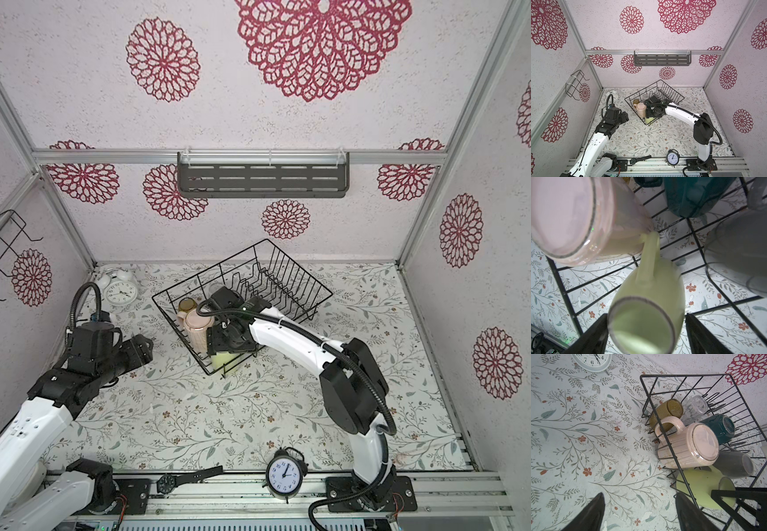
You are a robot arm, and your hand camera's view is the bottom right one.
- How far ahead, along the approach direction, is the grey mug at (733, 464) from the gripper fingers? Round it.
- Roughly 0.14 m.
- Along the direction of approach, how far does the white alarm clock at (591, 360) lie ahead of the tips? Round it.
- Roughly 0.26 m.
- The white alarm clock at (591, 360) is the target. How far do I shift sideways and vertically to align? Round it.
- Left 0.13 m, up 0.15 m.
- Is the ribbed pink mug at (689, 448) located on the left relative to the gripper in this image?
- No.
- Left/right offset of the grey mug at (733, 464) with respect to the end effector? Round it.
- Right 0.24 m.
